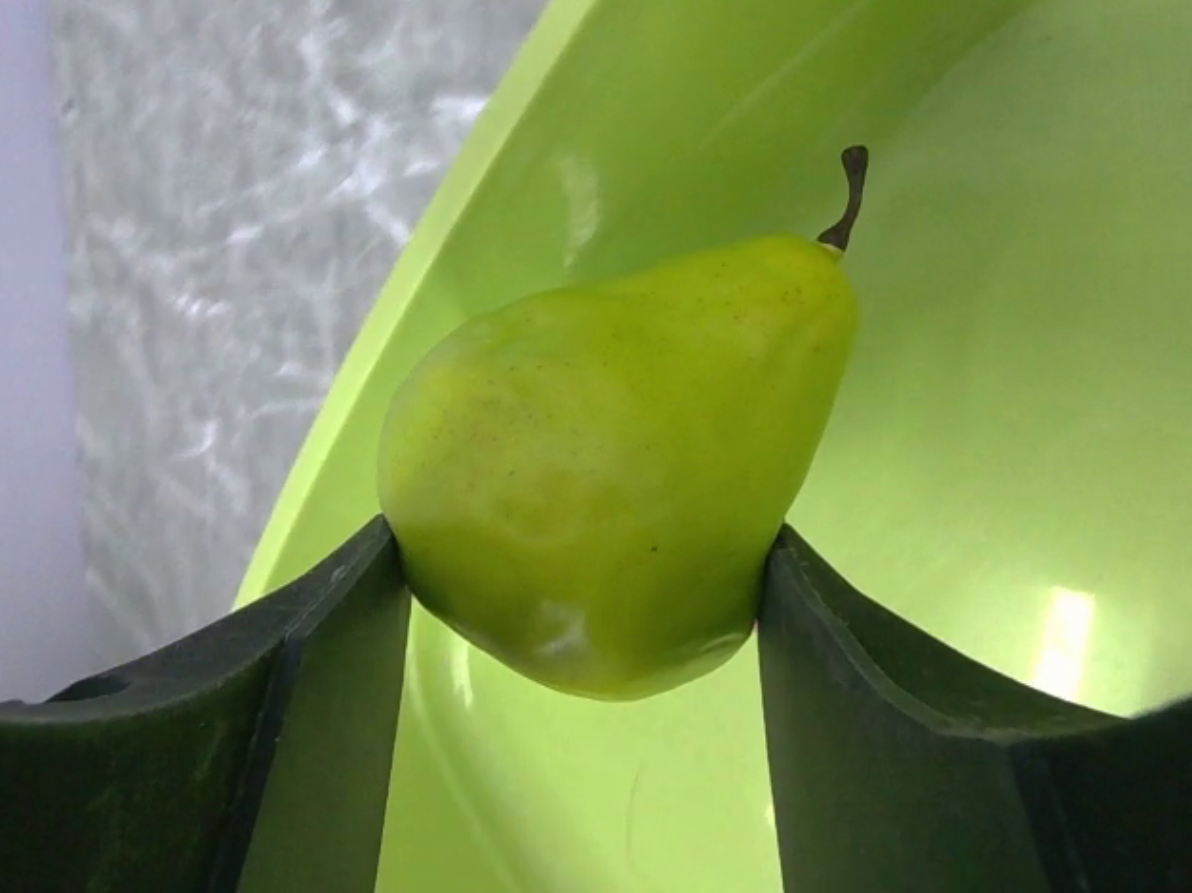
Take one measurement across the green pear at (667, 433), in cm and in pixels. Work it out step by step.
Real span ~ 6.0 cm
Endpoints: (599, 282), (753, 622)
Span in the image = sqrt((753 - 599)**2 + (622 - 282)**2) = 373 px
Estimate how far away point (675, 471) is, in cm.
11.7
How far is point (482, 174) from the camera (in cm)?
14.9
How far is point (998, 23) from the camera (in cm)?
16.2
